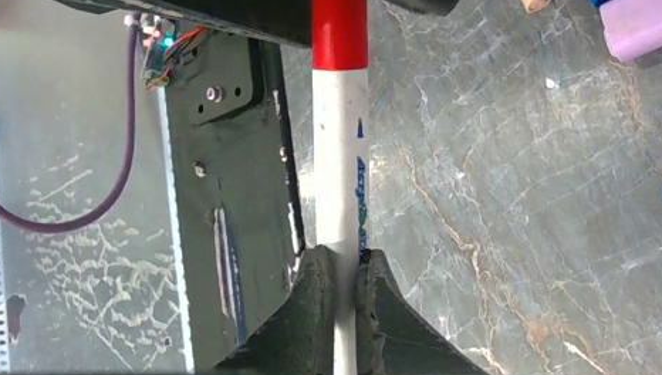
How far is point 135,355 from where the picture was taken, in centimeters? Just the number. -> 48.4
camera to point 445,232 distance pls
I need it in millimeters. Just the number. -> 292
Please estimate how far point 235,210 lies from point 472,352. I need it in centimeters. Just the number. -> 18.5
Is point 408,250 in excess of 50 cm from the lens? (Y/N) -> N
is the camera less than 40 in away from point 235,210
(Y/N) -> Y
